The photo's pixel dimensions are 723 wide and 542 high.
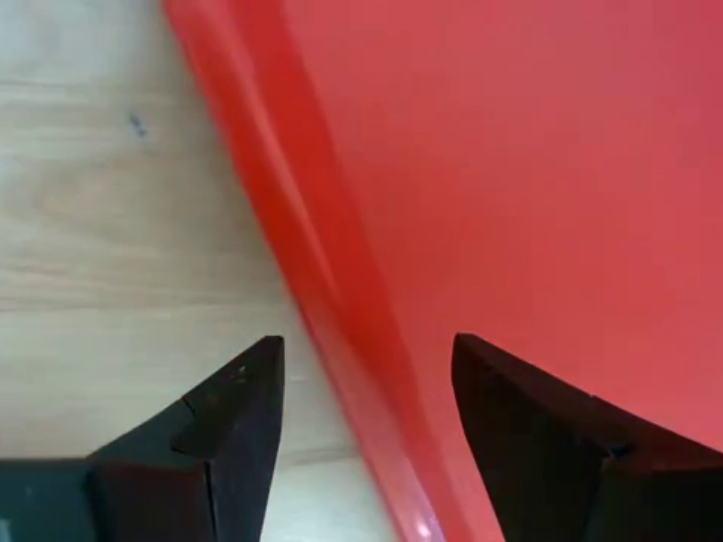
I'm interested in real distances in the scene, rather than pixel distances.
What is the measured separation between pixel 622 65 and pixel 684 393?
10.9 cm

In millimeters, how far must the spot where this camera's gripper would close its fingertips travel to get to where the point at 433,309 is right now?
33

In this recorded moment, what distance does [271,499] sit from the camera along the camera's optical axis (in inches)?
5.60

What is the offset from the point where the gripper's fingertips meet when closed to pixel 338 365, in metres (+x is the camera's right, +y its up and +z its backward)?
(-0.007, -0.005, -0.022)

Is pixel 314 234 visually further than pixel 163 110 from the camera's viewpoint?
Yes

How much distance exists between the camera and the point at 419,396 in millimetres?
143

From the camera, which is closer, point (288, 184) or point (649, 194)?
point (288, 184)

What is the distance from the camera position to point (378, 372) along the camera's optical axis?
0.14 metres

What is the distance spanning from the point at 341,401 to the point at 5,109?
0.10 meters

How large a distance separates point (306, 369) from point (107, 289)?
54mm

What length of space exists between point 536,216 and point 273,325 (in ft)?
0.25

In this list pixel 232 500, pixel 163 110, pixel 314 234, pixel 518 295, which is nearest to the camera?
pixel 232 500

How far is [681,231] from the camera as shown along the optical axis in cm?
14.9

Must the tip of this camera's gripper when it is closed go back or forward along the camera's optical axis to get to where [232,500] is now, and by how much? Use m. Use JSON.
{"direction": "back", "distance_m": 0.044}

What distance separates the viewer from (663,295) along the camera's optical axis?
155 millimetres

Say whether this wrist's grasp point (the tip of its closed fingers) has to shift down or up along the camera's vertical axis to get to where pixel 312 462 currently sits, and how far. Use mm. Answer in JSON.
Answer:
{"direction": "down", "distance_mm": 37}

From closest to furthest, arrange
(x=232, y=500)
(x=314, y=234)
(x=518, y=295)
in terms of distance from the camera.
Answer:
1. (x=232, y=500)
2. (x=314, y=234)
3. (x=518, y=295)

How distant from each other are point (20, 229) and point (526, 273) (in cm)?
12.5

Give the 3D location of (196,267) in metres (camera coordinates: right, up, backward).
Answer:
(-0.039, 0.001, -0.111)

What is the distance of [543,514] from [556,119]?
0.10 meters

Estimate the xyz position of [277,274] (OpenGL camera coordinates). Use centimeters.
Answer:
(-2.1, -0.1, -11.9)

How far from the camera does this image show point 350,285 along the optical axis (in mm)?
126

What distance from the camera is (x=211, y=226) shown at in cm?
10.9

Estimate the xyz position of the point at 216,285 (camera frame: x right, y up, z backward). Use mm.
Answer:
(-35, -3, -115)

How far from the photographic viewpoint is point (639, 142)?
0.448ft

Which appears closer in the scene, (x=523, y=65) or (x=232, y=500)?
(x=232, y=500)

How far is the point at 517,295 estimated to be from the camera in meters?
0.14
